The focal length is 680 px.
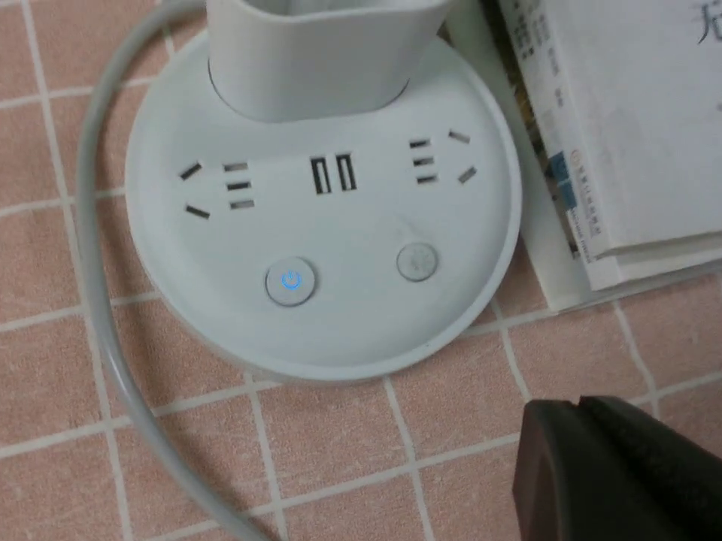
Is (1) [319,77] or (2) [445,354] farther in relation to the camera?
(2) [445,354]

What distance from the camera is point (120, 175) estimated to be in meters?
0.247

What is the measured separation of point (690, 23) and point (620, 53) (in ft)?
0.105

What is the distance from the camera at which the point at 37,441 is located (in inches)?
8.79

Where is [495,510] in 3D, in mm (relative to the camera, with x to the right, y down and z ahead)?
(48, 85, 244)

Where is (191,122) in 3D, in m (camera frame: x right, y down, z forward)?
(-0.056, -0.049, 0.223)

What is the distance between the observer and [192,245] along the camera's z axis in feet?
0.709

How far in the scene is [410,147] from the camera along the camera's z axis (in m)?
0.238

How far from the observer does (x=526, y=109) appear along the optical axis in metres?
0.268

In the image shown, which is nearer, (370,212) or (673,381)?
(370,212)

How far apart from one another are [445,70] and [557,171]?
0.055 meters

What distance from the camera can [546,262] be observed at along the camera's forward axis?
264mm

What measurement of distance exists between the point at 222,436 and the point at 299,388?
32 mm

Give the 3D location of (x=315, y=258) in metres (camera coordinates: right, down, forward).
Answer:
(-0.015, -0.004, 0.222)

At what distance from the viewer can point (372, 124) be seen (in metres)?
0.236

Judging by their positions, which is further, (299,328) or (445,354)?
(445,354)

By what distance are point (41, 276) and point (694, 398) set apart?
24.5 cm

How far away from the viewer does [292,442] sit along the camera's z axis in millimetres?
237

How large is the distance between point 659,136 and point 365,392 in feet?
0.452

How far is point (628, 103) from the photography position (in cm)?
24.9

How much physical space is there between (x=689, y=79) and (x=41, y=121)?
0.776 feet
